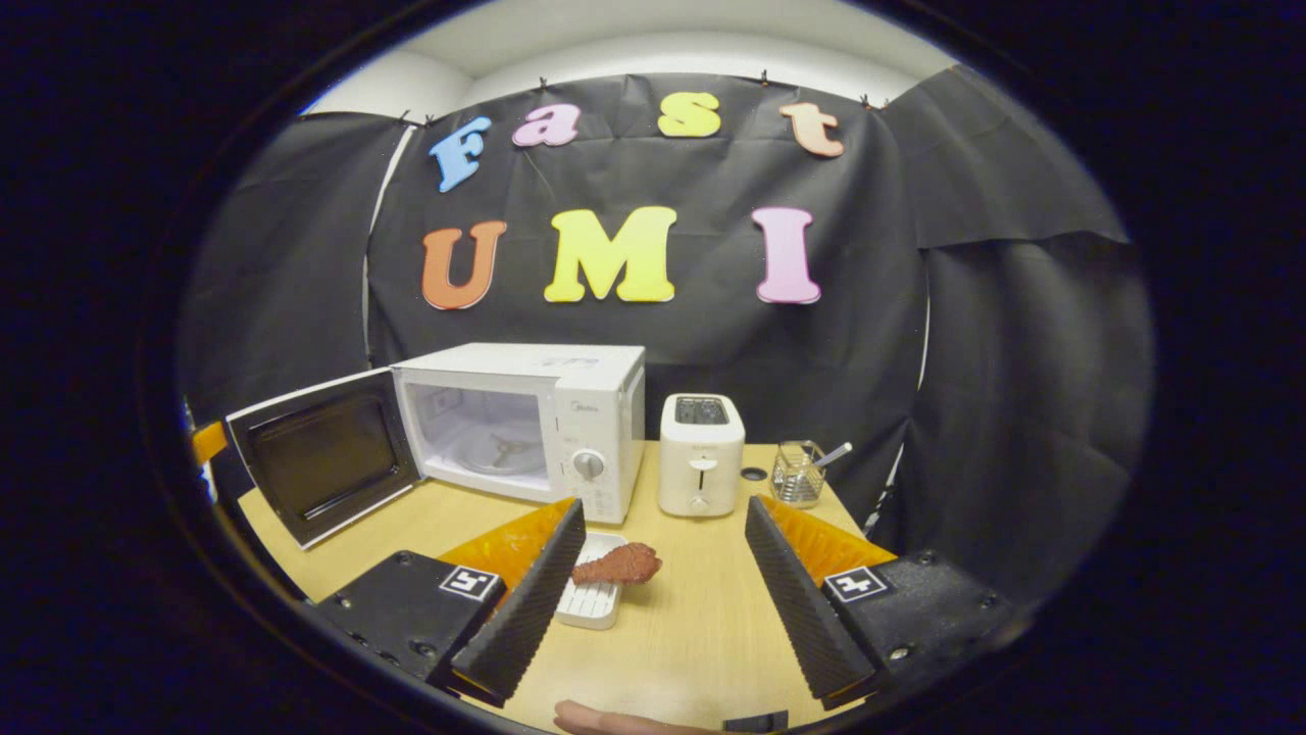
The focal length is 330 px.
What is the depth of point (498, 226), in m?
0.796
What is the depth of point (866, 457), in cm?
80.3
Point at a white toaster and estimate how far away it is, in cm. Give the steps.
Position in the image: (700, 454)
Endpoints: (659, 454), (742, 457)
Size in the image = √((742 - 659)² + (457 - 454)²) = 83 px
Real size ≈ 12.1 cm
Depth = focal length × real size / size in the image = 330 × 12.1 / 83 = 48.1 cm
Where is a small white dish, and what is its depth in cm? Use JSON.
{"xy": [593, 605], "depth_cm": 25.4}
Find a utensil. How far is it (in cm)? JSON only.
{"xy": [799, 473], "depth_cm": 48.0}
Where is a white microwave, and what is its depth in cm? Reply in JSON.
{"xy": [587, 408], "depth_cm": 39.0}
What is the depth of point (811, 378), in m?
0.799
